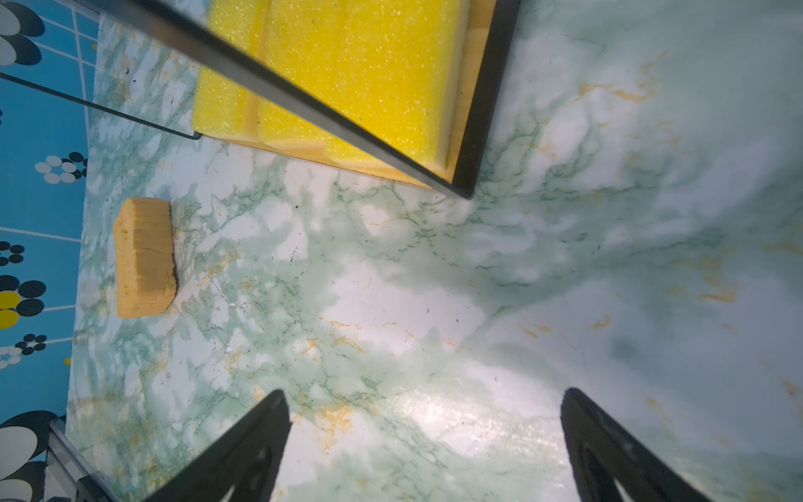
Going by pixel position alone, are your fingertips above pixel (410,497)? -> yes
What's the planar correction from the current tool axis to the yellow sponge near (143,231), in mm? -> left: 292 and down: 33
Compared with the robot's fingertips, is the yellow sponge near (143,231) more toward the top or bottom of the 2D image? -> top
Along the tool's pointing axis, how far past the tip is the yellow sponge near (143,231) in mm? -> 209
